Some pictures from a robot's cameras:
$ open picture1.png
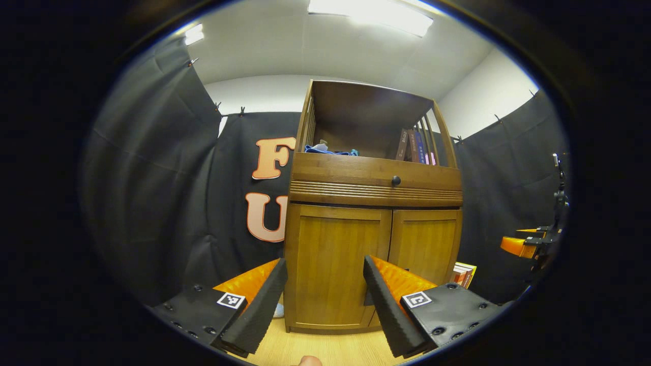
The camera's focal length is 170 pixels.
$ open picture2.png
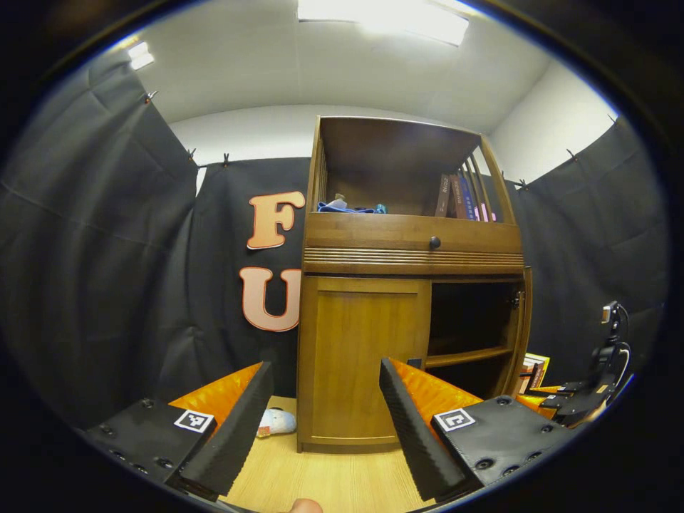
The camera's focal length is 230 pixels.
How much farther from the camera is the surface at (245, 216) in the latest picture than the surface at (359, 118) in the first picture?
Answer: 25.8 cm.
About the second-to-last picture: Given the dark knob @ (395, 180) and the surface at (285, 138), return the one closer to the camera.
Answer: The dark knob @ (395, 180).
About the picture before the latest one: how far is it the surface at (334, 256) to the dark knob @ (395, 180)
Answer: Approx. 28.7 cm.
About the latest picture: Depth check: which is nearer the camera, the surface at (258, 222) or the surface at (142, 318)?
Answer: The surface at (142, 318).
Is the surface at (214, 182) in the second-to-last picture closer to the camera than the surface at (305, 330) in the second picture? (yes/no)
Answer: No.
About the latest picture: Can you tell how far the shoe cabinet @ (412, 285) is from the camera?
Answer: Approx. 47.4 cm.
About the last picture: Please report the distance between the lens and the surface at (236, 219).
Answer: Approx. 102.8 cm.
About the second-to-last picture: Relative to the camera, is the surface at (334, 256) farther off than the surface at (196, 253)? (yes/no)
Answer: No.
